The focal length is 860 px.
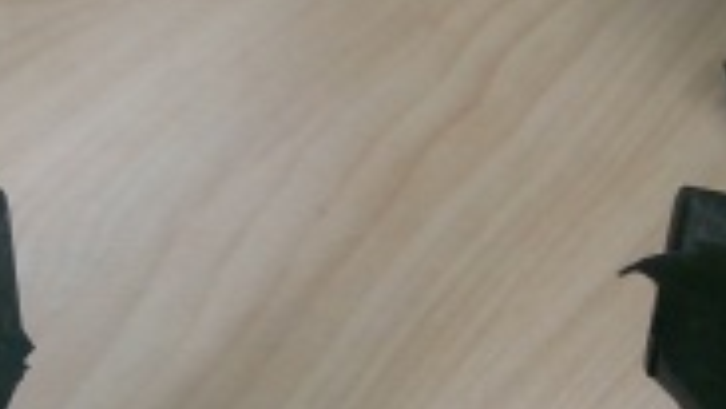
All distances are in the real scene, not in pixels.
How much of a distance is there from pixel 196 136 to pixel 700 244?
0.617 ft

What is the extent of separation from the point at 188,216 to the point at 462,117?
10.1 cm

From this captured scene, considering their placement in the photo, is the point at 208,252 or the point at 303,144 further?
the point at 303,144

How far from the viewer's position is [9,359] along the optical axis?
9.7 centimetres

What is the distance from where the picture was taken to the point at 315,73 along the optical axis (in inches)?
11.36

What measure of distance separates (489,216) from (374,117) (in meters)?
0.05

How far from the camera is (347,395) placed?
0.23 metres

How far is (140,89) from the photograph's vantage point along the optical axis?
26.7 cm

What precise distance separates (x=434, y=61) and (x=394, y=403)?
0.412 feet

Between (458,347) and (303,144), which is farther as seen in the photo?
(303,144)

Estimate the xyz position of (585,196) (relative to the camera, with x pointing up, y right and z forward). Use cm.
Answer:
(0.2, 7.2, 29.2)

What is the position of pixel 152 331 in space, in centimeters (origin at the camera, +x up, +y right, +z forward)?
(-3.5, -5.7, 22.9)

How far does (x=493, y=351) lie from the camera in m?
0.25

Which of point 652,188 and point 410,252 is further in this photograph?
point 652,188

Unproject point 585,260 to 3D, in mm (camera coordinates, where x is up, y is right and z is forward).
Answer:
(-18, 69, 278)

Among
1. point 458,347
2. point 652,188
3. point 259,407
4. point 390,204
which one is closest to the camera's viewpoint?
point 259,407

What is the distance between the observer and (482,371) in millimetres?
248

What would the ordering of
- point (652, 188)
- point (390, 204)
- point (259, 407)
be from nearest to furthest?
point (259, 407) < point (390, 204) < point (652, 188)

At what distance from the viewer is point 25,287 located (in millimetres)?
226

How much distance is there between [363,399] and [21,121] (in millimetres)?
130

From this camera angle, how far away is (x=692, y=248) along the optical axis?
0.332 ft

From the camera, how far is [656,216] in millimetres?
296

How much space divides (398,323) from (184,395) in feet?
0.21
